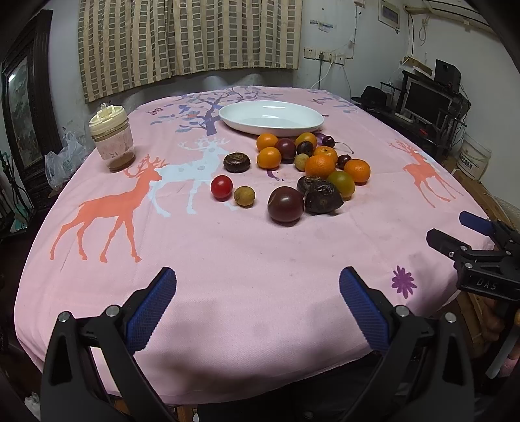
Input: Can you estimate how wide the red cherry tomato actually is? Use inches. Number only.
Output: 1.1
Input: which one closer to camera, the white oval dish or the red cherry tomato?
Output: red cherry tomato
